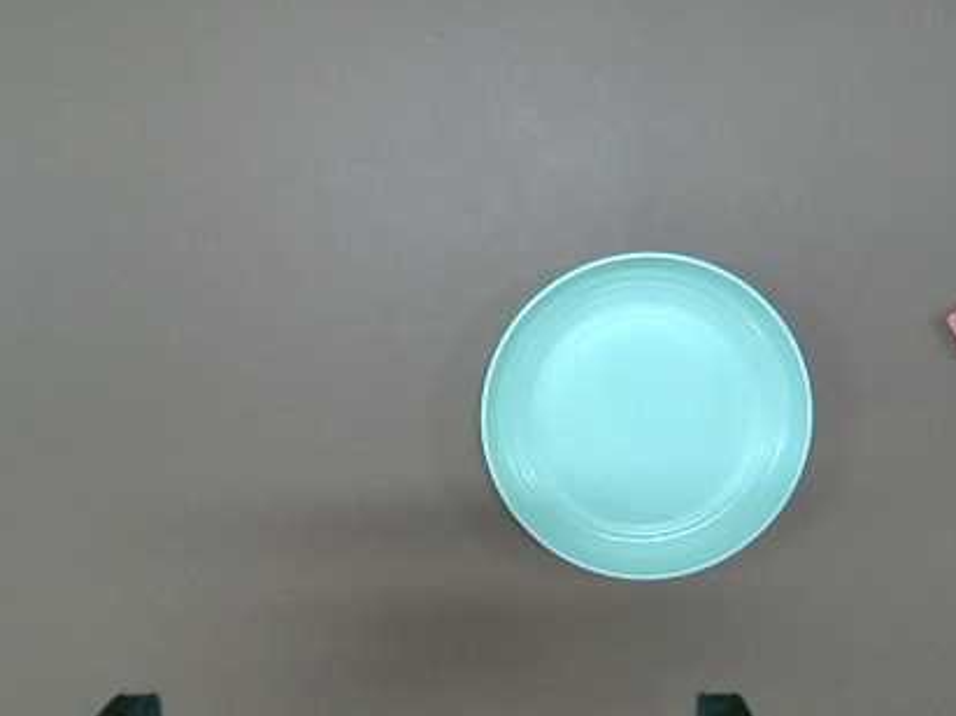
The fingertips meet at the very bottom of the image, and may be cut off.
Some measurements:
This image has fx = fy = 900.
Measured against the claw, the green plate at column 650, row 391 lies right.
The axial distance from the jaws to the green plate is 39.5 cm.
